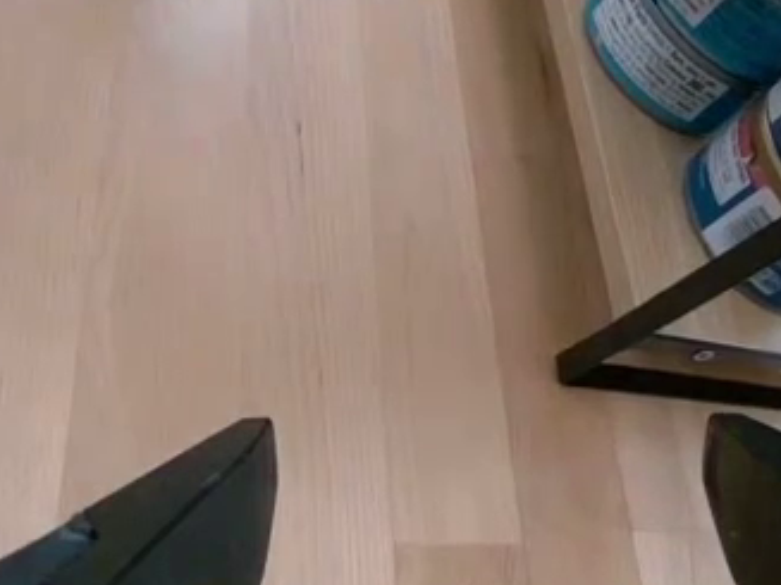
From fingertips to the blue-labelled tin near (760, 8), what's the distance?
Looks like 9in.
